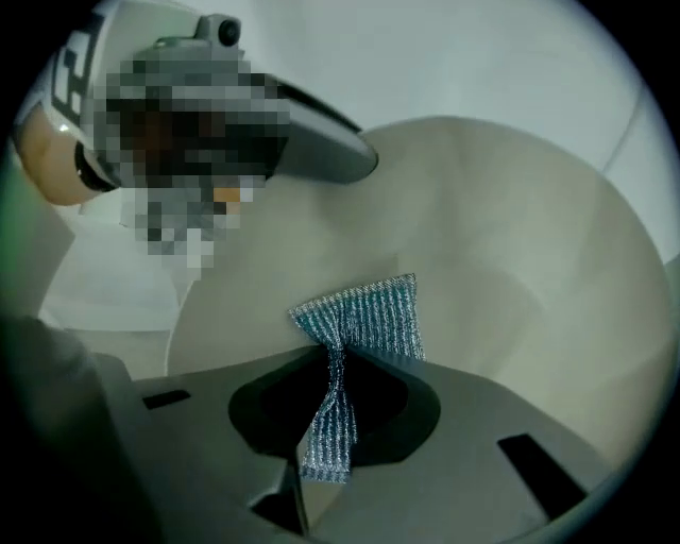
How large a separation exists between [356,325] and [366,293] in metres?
0.024

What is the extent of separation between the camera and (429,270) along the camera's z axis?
0.362 ft

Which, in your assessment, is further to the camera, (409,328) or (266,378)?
(409,328)

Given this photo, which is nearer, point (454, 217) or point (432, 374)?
point (432, 374)

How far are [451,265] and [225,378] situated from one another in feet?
0.502

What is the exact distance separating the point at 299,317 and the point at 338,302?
0.101 feet

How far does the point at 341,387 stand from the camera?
0.099m

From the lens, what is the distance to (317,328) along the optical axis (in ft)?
0.359

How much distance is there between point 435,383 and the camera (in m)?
0.052

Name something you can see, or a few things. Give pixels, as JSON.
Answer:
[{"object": "silvery-blue mesh scrubber", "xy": [368, 317]}]

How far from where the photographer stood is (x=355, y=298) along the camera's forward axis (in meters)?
0.113

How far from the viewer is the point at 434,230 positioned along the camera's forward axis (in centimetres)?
11.0

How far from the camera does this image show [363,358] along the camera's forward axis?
0.279 ft

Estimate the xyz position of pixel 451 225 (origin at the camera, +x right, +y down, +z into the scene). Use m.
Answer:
(0.087, -0.034, 0.110)

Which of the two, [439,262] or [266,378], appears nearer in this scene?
[266,378]

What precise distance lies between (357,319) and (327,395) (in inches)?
2.41

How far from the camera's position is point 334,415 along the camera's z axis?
0.316 ft

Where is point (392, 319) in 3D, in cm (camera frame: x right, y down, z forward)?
(3.8, 3.7, 11.2)
